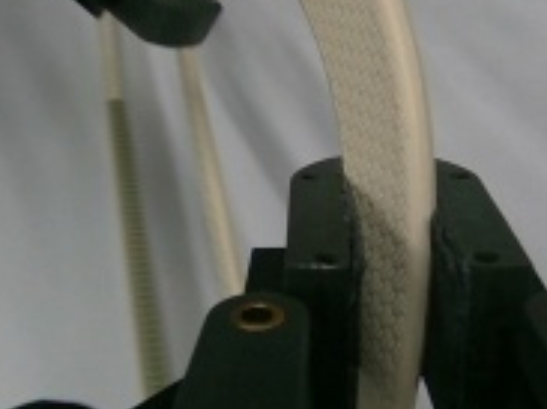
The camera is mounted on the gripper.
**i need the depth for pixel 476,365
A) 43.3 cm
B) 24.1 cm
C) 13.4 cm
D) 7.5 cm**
D) 7.5 cm

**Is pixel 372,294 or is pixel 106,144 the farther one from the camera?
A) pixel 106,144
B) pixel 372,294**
A) pixel 106,144

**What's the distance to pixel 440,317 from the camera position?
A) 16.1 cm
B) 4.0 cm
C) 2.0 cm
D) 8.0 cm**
D) 8.0 cm

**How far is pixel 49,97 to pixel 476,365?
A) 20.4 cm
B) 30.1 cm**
A) 20.4 cm

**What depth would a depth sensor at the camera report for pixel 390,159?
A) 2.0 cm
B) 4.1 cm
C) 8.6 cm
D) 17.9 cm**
C) 8.6 cm

